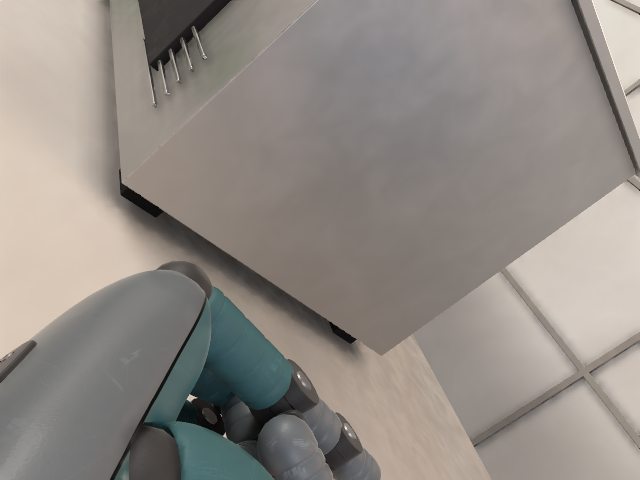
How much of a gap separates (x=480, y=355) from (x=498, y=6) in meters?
1.107

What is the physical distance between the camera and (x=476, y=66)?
0.579 m

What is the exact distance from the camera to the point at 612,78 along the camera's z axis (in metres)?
0.632

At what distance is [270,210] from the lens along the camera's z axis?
62.1cm

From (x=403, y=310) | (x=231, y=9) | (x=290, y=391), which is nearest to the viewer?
(x=290, y=391)

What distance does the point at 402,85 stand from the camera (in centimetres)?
56.8

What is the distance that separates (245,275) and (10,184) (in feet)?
1.069

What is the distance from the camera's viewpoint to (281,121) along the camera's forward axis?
0.553 metres

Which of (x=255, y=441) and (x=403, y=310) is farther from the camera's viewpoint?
(x=403, y=310)

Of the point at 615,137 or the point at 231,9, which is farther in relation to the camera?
the point at 615,137

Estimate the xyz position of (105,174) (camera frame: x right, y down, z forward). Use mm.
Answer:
(-230, -70, 597)

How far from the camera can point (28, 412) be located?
83 mm

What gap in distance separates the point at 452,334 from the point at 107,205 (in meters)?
1.196

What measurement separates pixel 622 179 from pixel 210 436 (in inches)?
31.81

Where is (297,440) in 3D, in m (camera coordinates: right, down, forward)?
(-0.006, 0.051, 0.143)

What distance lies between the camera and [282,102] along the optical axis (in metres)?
0.540

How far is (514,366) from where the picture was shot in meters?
1.411

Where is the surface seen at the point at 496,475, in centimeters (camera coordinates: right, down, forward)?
(41.5, 55.4, 131.0)

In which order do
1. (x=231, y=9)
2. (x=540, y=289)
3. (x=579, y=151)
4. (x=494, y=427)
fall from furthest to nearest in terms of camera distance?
(x=540, y=289)
(x=494, y=427)
(x=579, y=151)
(x=231, y=9)

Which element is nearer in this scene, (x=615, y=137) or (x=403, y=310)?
(x=615, y=137)

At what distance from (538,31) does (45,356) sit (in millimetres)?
598

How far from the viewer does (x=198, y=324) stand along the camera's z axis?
0.122m

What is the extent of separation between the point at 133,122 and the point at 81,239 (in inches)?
6.77
